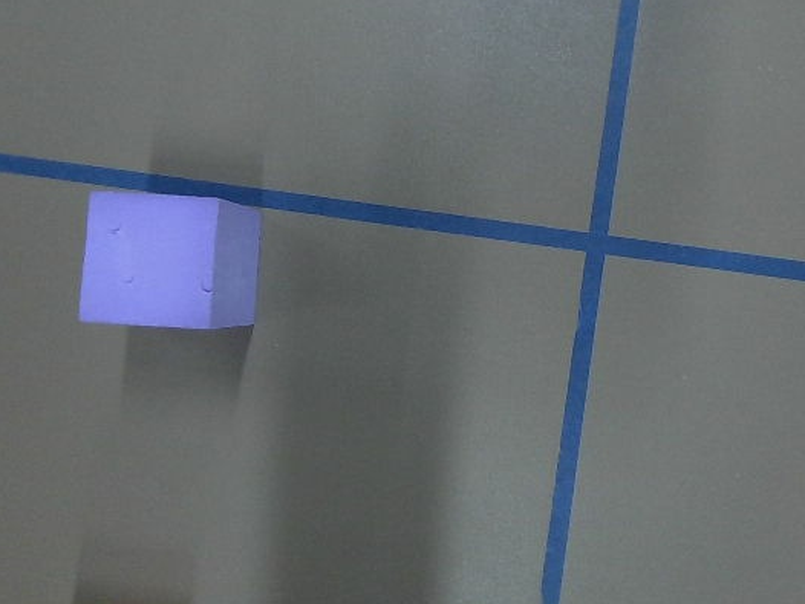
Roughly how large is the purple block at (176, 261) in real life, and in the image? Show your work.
Actual size: about 8.1 cm
Edges: (85, 255), (257, 267)
Apparent size = sqrt((257 - 85)^2 + (267 - 255)^2) = 172 px
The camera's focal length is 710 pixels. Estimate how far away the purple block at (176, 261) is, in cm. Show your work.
Depth = focal length * actual size / apparent size = 710 * 8.1 / 172 = 33.4 cm
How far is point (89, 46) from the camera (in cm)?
39.0
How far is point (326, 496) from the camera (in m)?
0.373
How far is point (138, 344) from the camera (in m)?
0.380
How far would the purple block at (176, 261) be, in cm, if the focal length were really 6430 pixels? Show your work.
Depth = focal length * actual size / apparent size = 6430 * 8.1 / 172 = 302.8 cm
